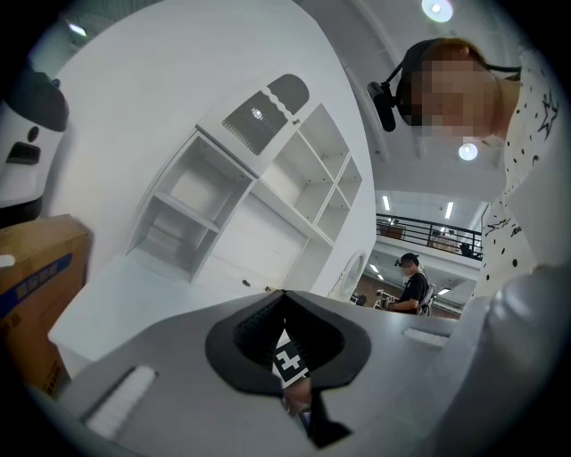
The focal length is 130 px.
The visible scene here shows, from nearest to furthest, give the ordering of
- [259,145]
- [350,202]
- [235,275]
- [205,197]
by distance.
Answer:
1. [259,145]
2. [205,197]
3. [235,275]
4. [350,202]

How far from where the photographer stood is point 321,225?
104.7 cm

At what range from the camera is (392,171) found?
12.619 ft

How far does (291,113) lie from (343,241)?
130.6cm

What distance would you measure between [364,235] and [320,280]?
1014mm

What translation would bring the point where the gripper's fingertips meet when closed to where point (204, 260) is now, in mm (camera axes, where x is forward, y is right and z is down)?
(332, -303, 77)

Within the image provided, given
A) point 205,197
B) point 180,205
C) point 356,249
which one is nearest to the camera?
point 180,205

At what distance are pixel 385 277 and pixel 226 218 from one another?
23.911 ft

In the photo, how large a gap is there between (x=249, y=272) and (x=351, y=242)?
4.194 ft

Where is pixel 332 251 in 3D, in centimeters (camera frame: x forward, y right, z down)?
(89.9, 32.9, 18.5)

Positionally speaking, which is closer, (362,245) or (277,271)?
(277,271)

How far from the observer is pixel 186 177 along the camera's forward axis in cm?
52.8

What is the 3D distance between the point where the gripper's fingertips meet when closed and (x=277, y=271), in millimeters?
902

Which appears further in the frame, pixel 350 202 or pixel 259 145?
pixel 350 202

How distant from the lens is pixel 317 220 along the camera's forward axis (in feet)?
2.45

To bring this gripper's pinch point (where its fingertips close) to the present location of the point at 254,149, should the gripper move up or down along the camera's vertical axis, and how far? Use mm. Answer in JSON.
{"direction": "up", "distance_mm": 336}

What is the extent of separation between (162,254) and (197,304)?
286mm

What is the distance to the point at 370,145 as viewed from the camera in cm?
378.3

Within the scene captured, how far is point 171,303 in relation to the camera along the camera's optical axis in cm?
28.7

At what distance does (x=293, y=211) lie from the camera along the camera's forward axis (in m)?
0.64

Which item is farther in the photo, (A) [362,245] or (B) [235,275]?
(A) [362,245]

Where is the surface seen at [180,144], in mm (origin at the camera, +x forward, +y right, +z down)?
(326, -335, -259)

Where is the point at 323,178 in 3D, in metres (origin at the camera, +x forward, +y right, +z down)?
(0.801, 0.239, -0.289)

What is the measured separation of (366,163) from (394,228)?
10.552ft

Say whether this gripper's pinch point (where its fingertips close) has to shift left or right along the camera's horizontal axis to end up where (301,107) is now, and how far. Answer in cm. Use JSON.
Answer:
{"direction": "right", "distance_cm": 6.9}

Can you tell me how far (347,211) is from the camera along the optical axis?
3.085 ft

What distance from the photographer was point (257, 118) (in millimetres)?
435
